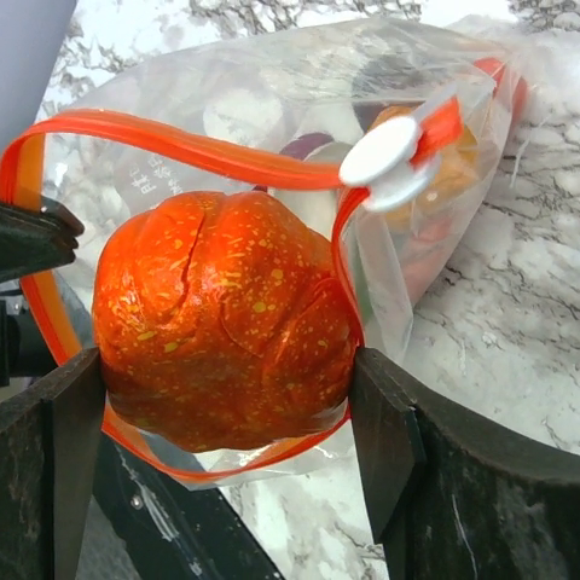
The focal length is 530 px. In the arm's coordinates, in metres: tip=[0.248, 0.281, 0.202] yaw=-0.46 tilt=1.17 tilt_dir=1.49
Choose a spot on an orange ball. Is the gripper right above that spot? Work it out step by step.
Orange ball: at (222, 319)
Going straight down, the gripper lands at: (231, 358)
Gap right in the image ≈ 0.021 m
Gap up in the image ≈ 0.008 m
Image right, in the arm's axes = (cos(yaw), sin(yaw)) = (cos(-0.46), sin(-0.46)) = (0.896, -0.444)
Image up, in the arm's axes = (-sin(yaw), cos(yaw)) = (0.444, 0.896)
Move = gap right * image right + gap up * image up = 0.021 * (0.896, -0.444) + 0.008 * (0.444, 0.896) = (0.022, -0.002) m
Target = tip + move = (0.248, 0.281) + (0.022, -0.002) = (0.270, 0.279) m
Distance to move = sqrt(0.022^2 + (-0.002)^2) = 0.022 m
Lined up (within 0.02 m)? 0.022 >= 0.02, so no
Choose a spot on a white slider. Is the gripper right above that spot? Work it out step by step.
White slider: at (380, 157)
Going straight down, the gripper lands at: (231, 358)
Gap right in the image ≈ 0.052 m
Gap up in the image ≈ 0.043 m
Image right, in the arm's axes = (cos(yaw), sin(yaw)) = (cos(-0.46), sin(-0.46)) = (0.896, -0.444)
Image up, in the arm's axes = (-sin(yaw), cos(yaw)) = (0.444, 0.896)
Move = gap right * image right + gap up * image up = 0.052 * (0.896, -0.444) + 0.043 * (0.444, 0.896) = (0.066, 0.015) m
Target = tip + move = (0.248, 0.281) + (0.066, 0.015) = (0.314, 0.296) m
Distance to move = sqrt(0.066^2 + 0.015^2) = 0.068 m
Lined up (within 0.02 m)? 0.068 >= 0.02, so no
